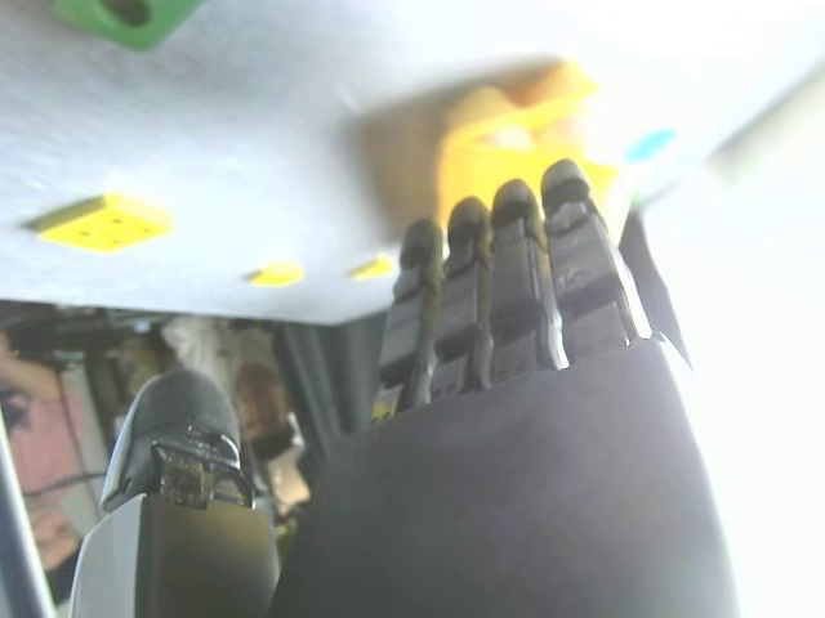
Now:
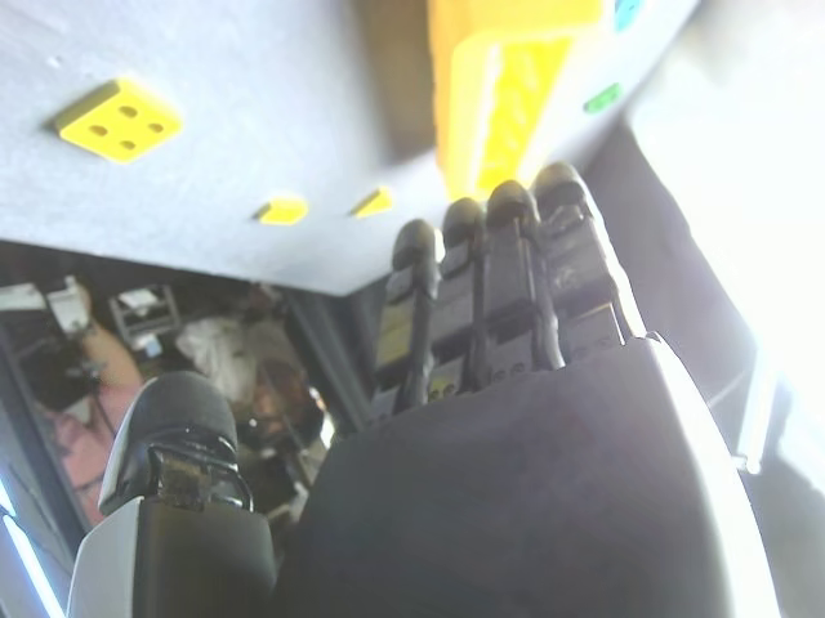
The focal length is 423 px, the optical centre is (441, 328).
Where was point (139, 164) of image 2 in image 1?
[125, 251]
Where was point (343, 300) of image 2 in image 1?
[333, 329]
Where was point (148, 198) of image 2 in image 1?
[134, 269]
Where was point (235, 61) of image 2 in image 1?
[231, 181]
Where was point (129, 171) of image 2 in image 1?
[114, 253]
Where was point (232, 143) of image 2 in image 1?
[225, 232]
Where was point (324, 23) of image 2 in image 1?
[327, 156]
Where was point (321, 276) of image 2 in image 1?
[313, 313]
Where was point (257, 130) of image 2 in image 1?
[252, 224]
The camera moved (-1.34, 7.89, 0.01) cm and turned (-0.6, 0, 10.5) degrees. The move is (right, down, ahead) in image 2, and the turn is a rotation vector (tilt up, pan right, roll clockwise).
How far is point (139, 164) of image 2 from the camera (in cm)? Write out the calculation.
In image 1: (125, 251)
Lens distortion: small
Without the rotation = (125, 251) rotated by (0.6, 0, -10.5) degrees = (115, 305)
Shift in y = 305 - 164 = 141 px
Pixels from centre = 305 - 328 = -23 px
Depth = (focal length × move down - pixels from centre × move ahead) / shift = (423 × 7.89 - (-23) × 0.01) / 141 = (3337.47 - (-0.23)) / 141 = 3337.7 / 141 = 23.7 cm
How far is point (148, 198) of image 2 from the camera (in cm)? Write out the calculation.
In image 1: (134, 269)
Lens distortion: small
Without the rotation = (134, 269) rotated by (0.6, 0, -10.5) degrees = (128, 322)
Shift in y = 322 - 198 = 124 px
Pixels from centre = 322 - 328 = -6 px
Depth = (focal length × move down - pixels from centre × move ahead) / shift = (423 × 7.89 - (-6) × 0.01) / 124 = (3337.47 - (-0.06)) / 124 = 3337.53 / 124 = 26.9 cm
